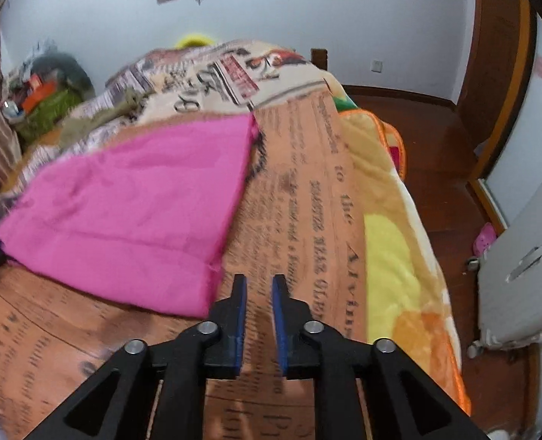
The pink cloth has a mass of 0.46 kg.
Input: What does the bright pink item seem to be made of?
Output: It seems to be made of soft fabric.
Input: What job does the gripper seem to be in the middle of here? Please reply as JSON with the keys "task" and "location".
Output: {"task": "folding or spreading out a piece of cloth", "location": "on a bed"}
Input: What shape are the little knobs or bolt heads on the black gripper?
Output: They look round.
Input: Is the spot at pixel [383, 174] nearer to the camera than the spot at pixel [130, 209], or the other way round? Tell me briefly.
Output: The spot at pixel [130, 209], it seems.
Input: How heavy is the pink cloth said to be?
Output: 0.46 kg
